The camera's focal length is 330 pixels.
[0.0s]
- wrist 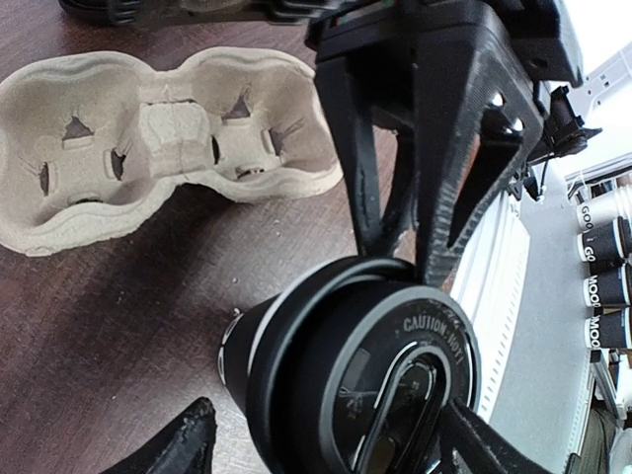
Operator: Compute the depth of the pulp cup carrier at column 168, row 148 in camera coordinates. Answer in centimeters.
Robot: 14.8 centimetres
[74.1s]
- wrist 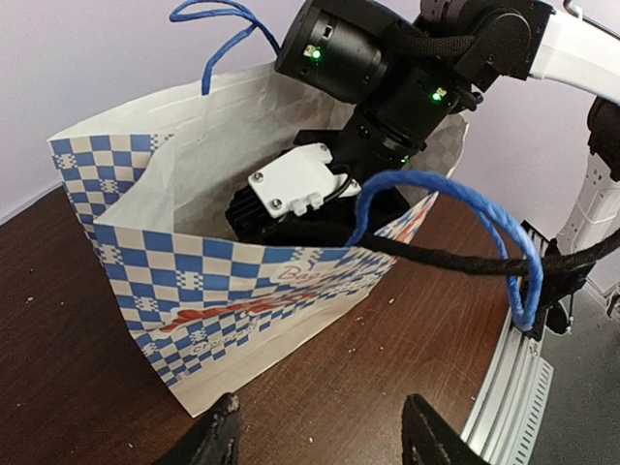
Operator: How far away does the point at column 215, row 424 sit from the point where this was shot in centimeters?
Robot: 7.2 centimetres
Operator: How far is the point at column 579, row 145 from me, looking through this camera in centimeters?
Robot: 50.4 centimetres
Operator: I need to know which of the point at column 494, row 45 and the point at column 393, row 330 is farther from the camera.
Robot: the point at column 393, row 330
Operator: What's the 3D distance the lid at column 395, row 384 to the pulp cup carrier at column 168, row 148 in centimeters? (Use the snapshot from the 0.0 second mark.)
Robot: 14.5 centimetres
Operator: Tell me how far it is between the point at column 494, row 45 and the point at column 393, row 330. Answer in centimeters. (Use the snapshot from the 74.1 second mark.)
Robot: 36.1 centimetres
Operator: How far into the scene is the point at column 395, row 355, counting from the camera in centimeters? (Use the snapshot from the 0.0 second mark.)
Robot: 8.8 centimetres
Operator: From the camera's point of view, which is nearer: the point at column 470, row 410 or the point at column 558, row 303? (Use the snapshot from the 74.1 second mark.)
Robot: the point at column 470, row 410
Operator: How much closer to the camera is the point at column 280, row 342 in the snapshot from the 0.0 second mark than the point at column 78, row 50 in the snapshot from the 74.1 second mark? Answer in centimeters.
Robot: 26.5 centimetres
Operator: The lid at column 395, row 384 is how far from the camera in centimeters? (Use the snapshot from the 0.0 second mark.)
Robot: 8.6 centimetres
